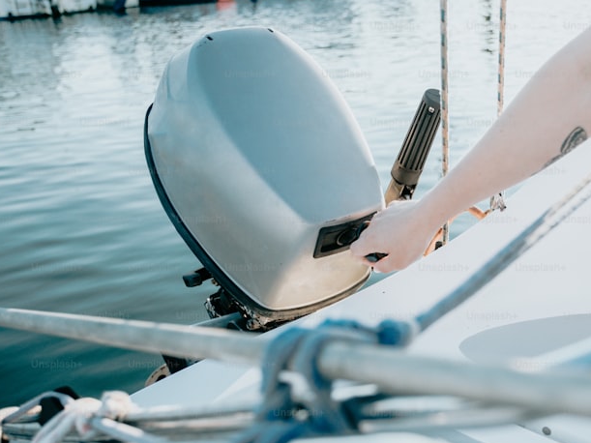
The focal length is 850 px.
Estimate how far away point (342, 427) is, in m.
0.306
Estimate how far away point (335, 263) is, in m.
0.899
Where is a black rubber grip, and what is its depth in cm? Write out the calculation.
Pixel: (415, 148)
Endpoints: (391, 202), (437, 89)
Span in the image = √((437 - 391)² + (202 - 89)²) = 122 px
Actual span ≈ 14.5 cm
Depth = focal length × actual span / span in the image = 850 × 14.5 / 122 = 101.0 cm
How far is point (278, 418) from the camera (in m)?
0.317
